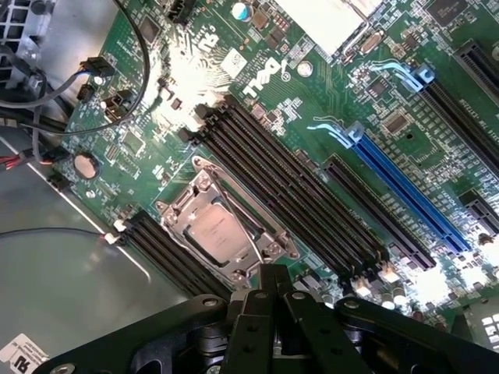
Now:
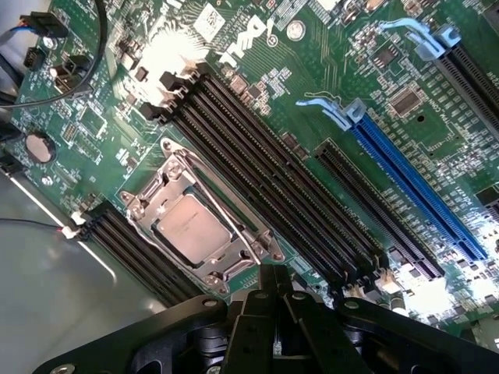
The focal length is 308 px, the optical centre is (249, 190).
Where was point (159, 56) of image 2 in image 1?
[192, 89]
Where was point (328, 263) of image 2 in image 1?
[337, 259]
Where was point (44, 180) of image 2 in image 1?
[87, 193]
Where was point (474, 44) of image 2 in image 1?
[447, 78]
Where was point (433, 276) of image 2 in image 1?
[426, 267]
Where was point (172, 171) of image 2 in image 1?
[202, 183]
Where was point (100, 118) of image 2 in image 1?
[139, 140]
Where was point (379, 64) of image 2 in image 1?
[373, 94]
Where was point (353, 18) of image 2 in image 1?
[351, 60]
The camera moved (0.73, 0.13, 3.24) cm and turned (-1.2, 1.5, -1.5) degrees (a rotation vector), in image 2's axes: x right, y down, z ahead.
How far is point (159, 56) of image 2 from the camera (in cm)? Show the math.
Same point in image 1: (192, 89)
Lens distortion: small
Without the rotation = (192, 89) rotated by (1.2, -1.5, 1.5) degrees = (186, 80)
Shift in x = 186 - 159 = 27 px
Pixels from centre = 186 - 249 = -63 px
Depth = (focal length × move right - pixels from centre × move ahead) / shift = (308 × 0.73 - (-63) × 3.24) / 27 = (224.84 - (-204.12)) / 27 = 428.96 / 27 = 15.9 cm
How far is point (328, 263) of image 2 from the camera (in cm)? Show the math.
Same point in image 1: (337, 259)
Lens distortion: small
Without the rotation = (337, 259) rotated by (1.2, -1.5, 1.5) degrees = (326, 254)
Shift in y = 254 - 263 = -9 px, too small to triangulate
Depth by eye ≈ 17.9 cm
